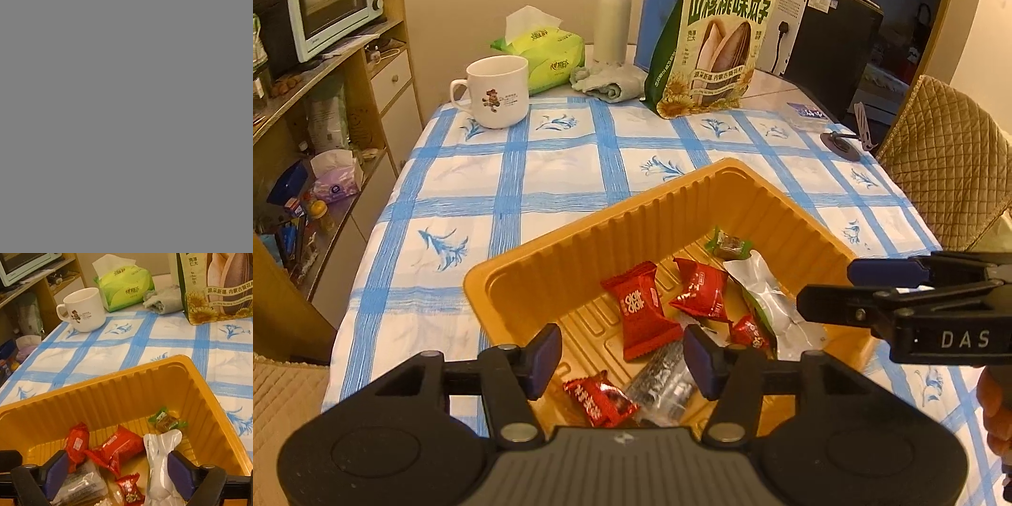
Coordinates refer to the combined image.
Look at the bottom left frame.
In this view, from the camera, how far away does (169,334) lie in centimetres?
45.7

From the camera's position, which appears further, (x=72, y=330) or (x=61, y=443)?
(x=72, y=330)

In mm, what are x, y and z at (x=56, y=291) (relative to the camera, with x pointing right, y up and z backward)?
(-351, 452, -1125)

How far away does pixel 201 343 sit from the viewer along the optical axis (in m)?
0.416

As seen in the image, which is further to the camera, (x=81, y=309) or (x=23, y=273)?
(x=23, y=273)

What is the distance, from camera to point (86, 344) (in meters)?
0.498

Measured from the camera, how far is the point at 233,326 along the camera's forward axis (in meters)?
0.438

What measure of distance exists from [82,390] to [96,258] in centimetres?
115.5

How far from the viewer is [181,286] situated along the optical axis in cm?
43.9

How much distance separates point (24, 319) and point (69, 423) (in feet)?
3.445

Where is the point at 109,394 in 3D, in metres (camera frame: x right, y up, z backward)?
(-0.021, -0.018, -0.295)

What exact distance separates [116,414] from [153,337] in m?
0.210

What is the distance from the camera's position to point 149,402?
30.5cm

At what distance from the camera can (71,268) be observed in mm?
1248

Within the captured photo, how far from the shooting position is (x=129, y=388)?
11.65 inches

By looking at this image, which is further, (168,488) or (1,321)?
(1,321)

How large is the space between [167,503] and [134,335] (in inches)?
13.25
